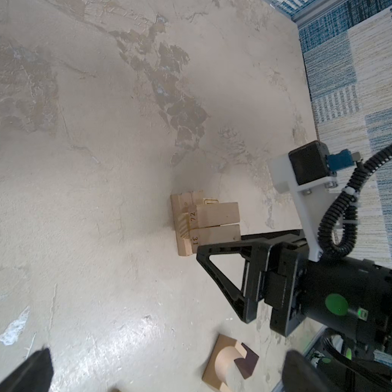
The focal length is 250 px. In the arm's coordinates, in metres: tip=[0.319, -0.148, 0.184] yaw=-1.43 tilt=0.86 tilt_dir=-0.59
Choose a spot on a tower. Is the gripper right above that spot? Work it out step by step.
Tower: pixel (206, 223)
Where the gripper would land: (45, 276)
Error right in the picture ≈ 0.151 m
Error up in the picture ≈ 0.045 m
Picture right, in the arm's axes = (cos(yaw), sin(yaw)) = (cos(-1.43), sin(-1.43)) = (0.140, -0.990)
Picture up, in the arm's axes = (-sin(yaw), cos(yaw)) = (0.990, 0.140)
Move = error right * picture right + error up * picture up = 0.151 * (0.140, -0.990) + 0.045 * (0.990, 0.140) = (0.066, -0.143) m
New position = tip + move = (0.319, -0.148) + (0.066, -0.143) = (0.385, -0.291) m
Length of the move = sqrt(0.066^2 + (-0.143)^2) = 0.157 m
Lined up (within 0.02 m)? 0.157 >= 0.02, so no
